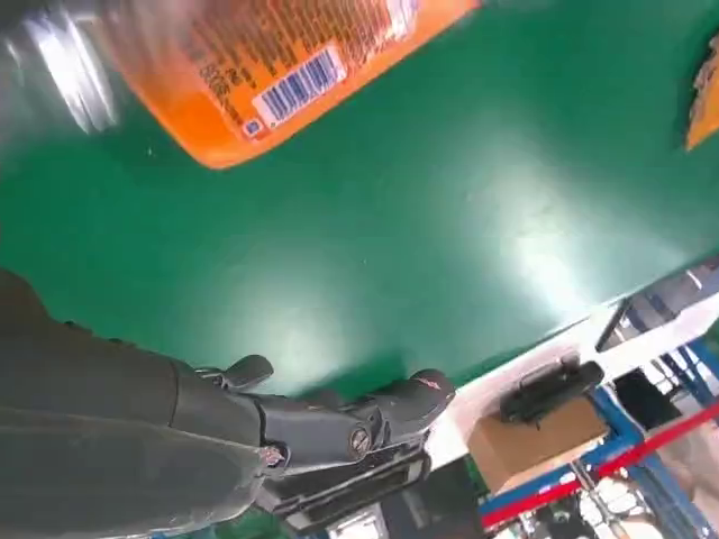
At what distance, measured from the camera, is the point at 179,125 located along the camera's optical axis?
0.498 feet

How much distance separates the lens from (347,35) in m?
0.15

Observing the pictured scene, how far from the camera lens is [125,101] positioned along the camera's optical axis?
19.7cm

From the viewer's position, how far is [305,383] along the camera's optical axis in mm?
503

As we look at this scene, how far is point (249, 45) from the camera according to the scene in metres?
0.14

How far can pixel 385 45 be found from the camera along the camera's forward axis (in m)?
0.16

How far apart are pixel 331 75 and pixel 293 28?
22mm

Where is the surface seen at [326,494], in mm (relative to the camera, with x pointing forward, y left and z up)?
(706, 50, -330)

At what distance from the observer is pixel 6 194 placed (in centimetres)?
20.6

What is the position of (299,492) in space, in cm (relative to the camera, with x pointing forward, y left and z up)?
(64.3, 8.1, -29.9)

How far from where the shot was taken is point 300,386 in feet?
1.66

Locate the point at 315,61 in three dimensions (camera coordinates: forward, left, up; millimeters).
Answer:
(154, 14, 66)

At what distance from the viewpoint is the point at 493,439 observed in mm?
902
